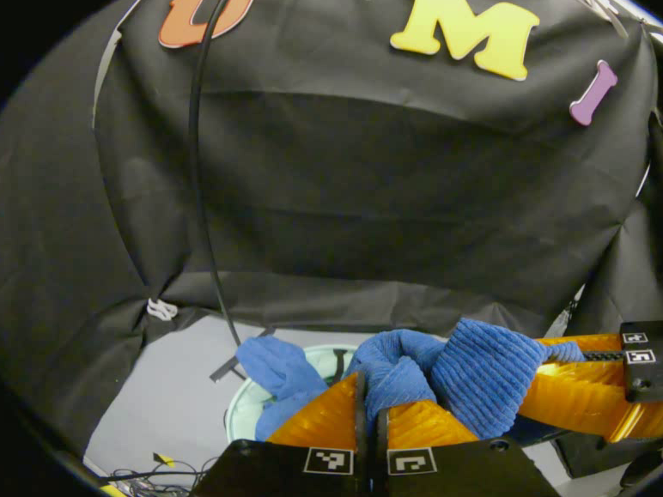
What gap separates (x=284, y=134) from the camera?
57.0 centimetres

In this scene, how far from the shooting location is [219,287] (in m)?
0.64

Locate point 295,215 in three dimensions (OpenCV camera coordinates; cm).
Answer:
(-9.6, -9.6, 70.7)

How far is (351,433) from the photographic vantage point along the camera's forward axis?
85 millimetres

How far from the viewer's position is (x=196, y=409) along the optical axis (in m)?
0.61

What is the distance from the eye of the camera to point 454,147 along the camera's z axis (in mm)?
562

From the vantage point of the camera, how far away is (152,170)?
631 millimetres

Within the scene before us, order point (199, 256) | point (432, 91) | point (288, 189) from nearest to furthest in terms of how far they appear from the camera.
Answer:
point (432, 91) → point (288, 189) → point (199, 256)

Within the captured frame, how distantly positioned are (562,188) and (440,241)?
16.49 inches

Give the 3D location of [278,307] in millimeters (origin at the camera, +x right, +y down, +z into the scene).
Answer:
(-175, 214, 858)

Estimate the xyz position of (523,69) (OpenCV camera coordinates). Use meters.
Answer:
(0.430, -0.506, 0.400)

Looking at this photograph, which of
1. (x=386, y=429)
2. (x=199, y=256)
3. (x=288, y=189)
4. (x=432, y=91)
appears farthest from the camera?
(x=199, y=256)

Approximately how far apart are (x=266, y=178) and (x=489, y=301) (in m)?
0.88

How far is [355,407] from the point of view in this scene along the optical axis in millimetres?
106

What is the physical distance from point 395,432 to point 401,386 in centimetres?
3.5

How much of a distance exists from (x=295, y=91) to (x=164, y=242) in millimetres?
625

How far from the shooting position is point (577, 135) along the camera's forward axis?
43.9 cm

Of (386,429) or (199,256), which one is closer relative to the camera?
(386,429)

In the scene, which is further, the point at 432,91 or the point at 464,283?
the point at 464,283

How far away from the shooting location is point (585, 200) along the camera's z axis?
21.03 inches

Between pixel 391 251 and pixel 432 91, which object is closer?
pixel 432 91

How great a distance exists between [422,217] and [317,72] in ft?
1.60

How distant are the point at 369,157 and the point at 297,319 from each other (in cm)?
59.2
